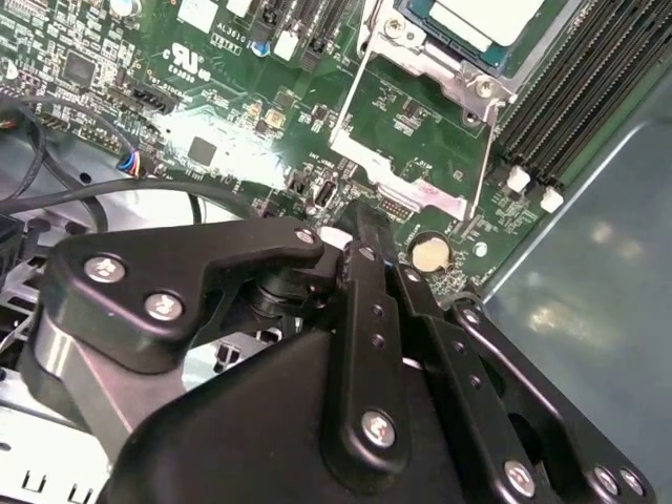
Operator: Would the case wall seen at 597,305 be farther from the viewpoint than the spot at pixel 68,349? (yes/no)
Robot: yes
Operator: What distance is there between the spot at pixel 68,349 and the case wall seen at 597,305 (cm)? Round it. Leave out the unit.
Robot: 18
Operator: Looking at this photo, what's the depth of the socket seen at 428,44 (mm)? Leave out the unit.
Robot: 170
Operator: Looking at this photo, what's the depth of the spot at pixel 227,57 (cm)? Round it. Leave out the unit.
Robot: 18
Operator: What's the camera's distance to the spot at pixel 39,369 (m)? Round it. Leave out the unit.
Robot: 0.07
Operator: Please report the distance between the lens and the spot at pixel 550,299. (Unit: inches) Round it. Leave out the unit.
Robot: 7
